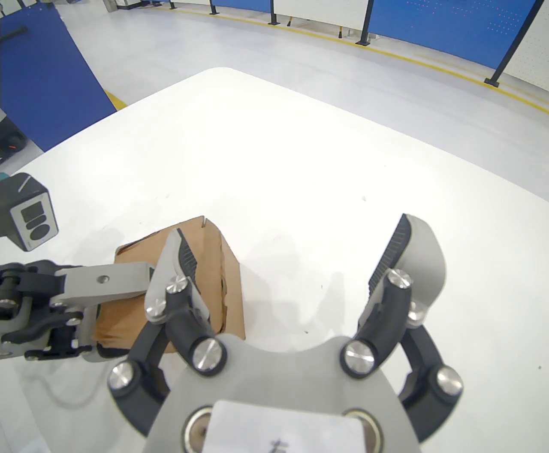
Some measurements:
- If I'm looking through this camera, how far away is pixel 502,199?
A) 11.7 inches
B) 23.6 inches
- A
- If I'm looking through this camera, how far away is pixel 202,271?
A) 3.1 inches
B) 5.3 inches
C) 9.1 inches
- B
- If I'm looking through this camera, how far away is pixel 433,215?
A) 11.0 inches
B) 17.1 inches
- A
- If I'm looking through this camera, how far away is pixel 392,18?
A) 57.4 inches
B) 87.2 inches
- B
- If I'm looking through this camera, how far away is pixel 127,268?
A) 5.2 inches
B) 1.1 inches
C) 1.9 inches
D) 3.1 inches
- A
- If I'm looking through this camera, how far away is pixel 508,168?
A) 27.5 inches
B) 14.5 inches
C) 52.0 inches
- C
